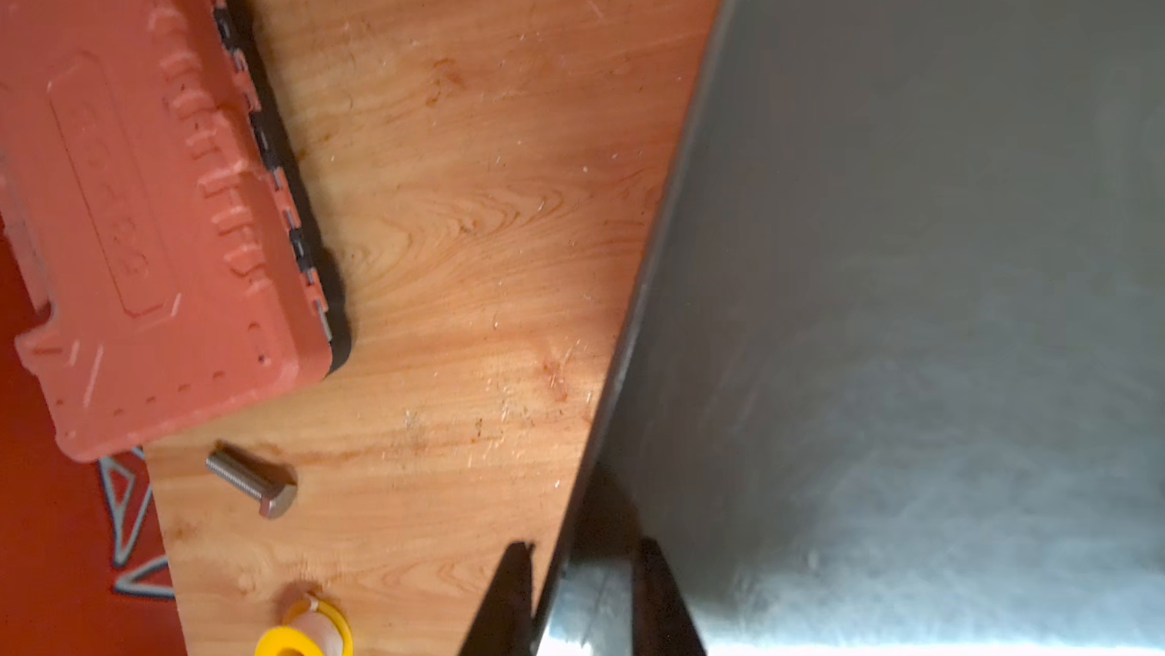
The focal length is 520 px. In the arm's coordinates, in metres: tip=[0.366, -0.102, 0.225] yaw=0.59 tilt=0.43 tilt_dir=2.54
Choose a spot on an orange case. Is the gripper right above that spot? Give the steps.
Orange case: at (99, 83)
Going straight down, the gripper lands at: (581, 567)
Gap right in the image ≈ -0.294 m
Gap up in the image ≈ 0.136 m
Image right, in the arm's axes = (cos(yaw), sin(yaw)) = (cos(0.59), sin(0.59)) = (0.831, 0.556)
Image up, in the arm's axes = (-sin(yaw), cos(yaw)) = (-0.556, 0.831)
Move = gap right × image right + gap up × image up = -0.294 × (0.831, 0.556) + 0.136 × (-0.556, 0.831) = (-0.320, -0.050) m
Goal = tip + move = (0.366, -0.102) + (-0.320, -0.050) = (0.046, -0.152) m
Length of the move = √((-0.320)² + (-0.050)²) = 0.324 m
Lined up (within 0.02 m)? 0.324 ≥ 0.02, so no
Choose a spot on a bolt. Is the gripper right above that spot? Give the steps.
Bolt: at (274, 493)
Going straight down, the gripper lands at: (581, 567)
Gap right in the image ≈ -0.243 m
Gap up in the image ≈ -0.103 m (measured in the arm's xy plane; from this camera angle, the point appears above the landing spot)
Image right, in the arm's axes = (cos(yaw), sin(yaw)) = (cos(0.59), sin(0.59)) = (0.831, 0.556)
Image up, in the arm's axes = (-sin(yaw), cos(yaw)) = (-0.556, 0.831)
Move = gap right × image right + gap up × image up = -0.243 × (0.831, 0.556) + (-0.103) × (-0.556, 0.831) = (-0.145, -0.221) m
Goal = tip + move = (0.366, -0.102) + (-0.145, -0.221) = (0.221, -0.323) m
Length of the move = √((-0.145)² + (-0.221)²) = 0.264 m
Lined up (within 0.02 m)? 0.264 ≥ 0.02, so no
